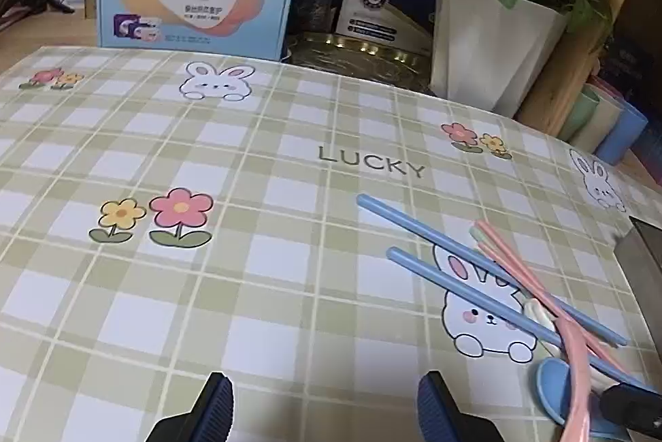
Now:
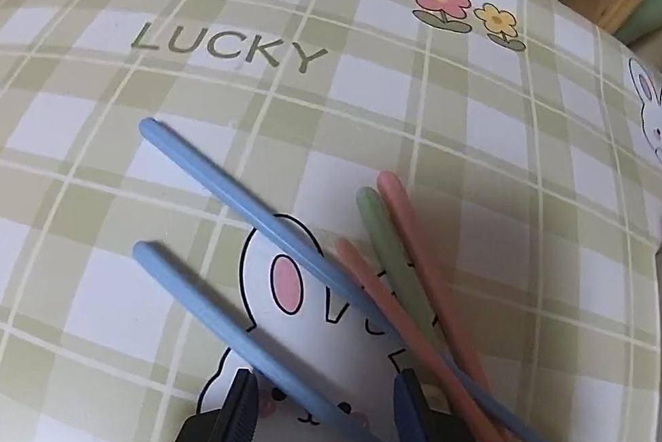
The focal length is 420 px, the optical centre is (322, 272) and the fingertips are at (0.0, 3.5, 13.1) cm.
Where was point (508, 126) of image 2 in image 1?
[519, 198]
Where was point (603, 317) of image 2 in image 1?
[596, 279]
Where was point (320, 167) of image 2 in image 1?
[449, 220]
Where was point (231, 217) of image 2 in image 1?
[422, 240]
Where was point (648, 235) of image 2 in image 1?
[606, 242]
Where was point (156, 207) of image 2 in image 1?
[383, 236]
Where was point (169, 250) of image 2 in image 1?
[403, 251]
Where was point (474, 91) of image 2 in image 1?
[497, 183]
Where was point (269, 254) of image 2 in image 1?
[445, 255]
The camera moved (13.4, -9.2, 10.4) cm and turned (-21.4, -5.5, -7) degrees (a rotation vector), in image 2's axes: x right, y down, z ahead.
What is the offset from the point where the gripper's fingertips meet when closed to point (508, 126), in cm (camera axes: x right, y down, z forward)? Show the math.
Same point in image 1: (519, 198)
Lens distortion: too large to triangulate
Depth by eye ≈ 18.6 cm
Right of the camera ≈ 9.3 cm
Down from the camera ≈ -7.3 cm
Offset = (right, down, depth) - fingertips = (9.3, -7.3, 18.6) - (0.0, 3.5, 13.1) = (9.3, -10.8, 5.5) cm
Is that point where the fingertips would close? no
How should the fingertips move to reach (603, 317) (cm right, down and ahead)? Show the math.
Same point in image 1: (596, 279)
Lens distortion: large, but it mostly cancels out here
Without the rotation = (596, 279) rotated by (21.4, 5.5, 7) degrees = (681, 152)
Parallax in y = 152 - 317 = -165 px
Pixels from centre = 152 - 272 = -120 px
Depth = (focal length × move down - pixels from centre × move ahead) / parallax = (420 × (-9.2) - (-120) × 10.4) / (-165) = (-3864 - (-1248)) / (-165) = -2616 / (-165) = 15.9 cm
Right of the camera ≈ 12.8 cm
Down from the camera ≈ 2.1 cm
Offset = (right, down, depth) - fingertips = (12.8, 2.1, 15.9) - (0.0, 3.5, 13.1) = (12.8, -1.4, 2.8) cm
Is that point where the fingertips would close? no
